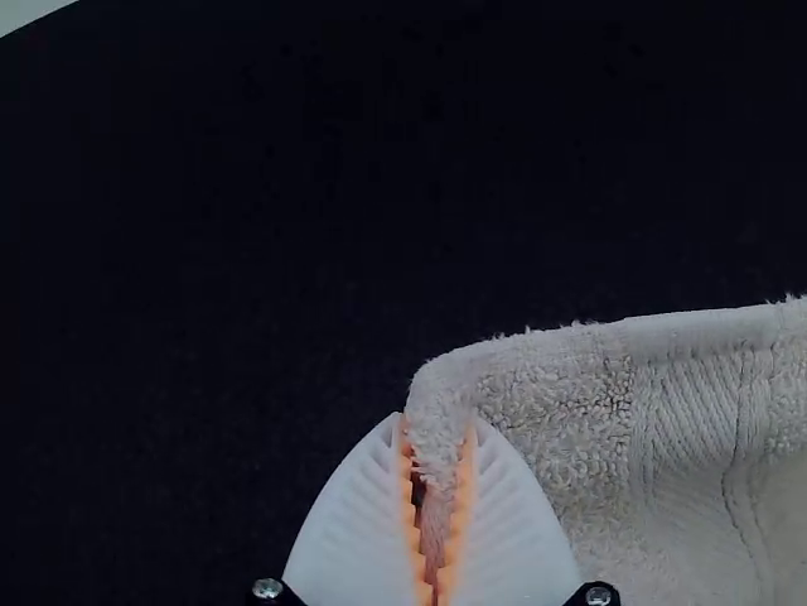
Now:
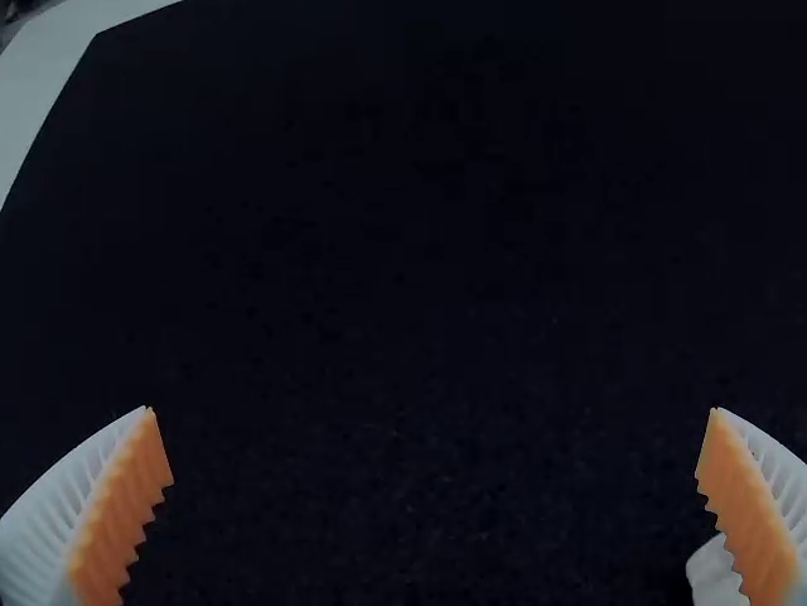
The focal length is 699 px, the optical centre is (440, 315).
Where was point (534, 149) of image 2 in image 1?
[299, 283]
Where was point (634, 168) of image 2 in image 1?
[412, 306]
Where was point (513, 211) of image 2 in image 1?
[274, 375]
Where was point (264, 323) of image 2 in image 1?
[56, 507]
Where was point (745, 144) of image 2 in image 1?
[554, 255]
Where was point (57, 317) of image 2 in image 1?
out of view
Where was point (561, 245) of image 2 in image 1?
[323, 421]
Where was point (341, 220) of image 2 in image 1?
[109, 383]
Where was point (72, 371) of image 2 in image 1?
out of view
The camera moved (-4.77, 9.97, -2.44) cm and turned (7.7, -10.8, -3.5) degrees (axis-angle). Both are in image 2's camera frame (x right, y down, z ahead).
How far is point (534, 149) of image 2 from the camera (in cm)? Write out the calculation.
Same point in image 1: (299, 283)
Lens distortion: small
Without the rotation = (299, 283) rotated by (-7.7, 10.8, 3.5) degrees = (432, 373)
Parallax in y = 373 - 149 = 224 px
Pixels from centre = 373 - 315 = 58 px
Depth = (focal length × move down - pixels from centre × move ahead) / parallax = (699 × 9.97 - 58 × (-2.44)) / 224 = (6969.03 - (-141.52)) / 224 = 7110.55 / 224 = 31.7 cm
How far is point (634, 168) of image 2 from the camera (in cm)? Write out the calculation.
Same point in image 1: (412, 306)
Lens distortion: too large to triangulate
Depth ≈ 29.5 cm
